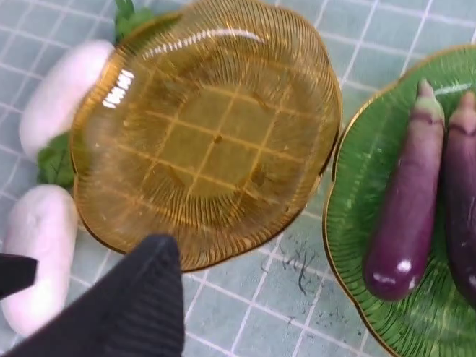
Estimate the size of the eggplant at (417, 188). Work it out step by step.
True span: about 14.9 cm
Edges: (383, 300), (442, 110)
Span in pixels = sqrt((442 - 383)^2 + (300 - 110)^2) = 199 px
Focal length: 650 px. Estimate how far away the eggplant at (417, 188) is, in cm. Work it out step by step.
Depth = focal length * true span / span in pixels = 650 * 14.9 / 199 = 48.7 cm
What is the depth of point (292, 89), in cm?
57.4
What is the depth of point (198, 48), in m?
0.613
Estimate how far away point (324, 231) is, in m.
0.480
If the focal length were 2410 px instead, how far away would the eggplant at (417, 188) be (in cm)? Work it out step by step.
Depth = focal length * true span / span in pixels = 2410 * 14.9 / 199 = 180.4 cm
